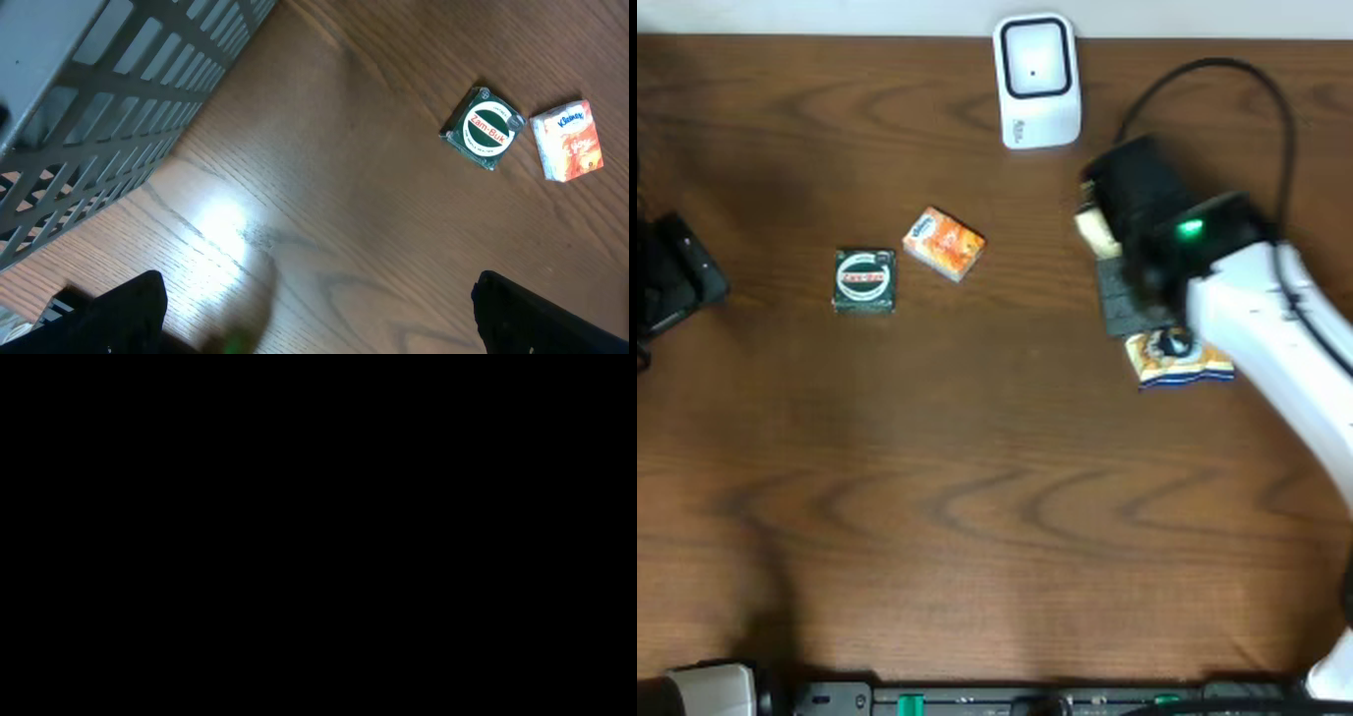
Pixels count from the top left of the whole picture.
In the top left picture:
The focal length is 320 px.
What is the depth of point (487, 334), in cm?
8.6
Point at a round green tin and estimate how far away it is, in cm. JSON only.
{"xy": [482, 129], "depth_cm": 32.6}
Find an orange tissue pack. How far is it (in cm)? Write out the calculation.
Position in the image: (569, 139)
Edge pixels: (558, 106), (577, 178)
Span in pixels = sqrt((577 - 558)**2 + (178 - 106)**2) = 74 px
Actual span ~ 7.8 cm
Distance from the camera = focal length * actual span / span in pixels = 320 * 7.8 / 74 = 33.7 cm
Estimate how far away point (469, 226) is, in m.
0.37
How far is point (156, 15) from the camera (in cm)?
12.8
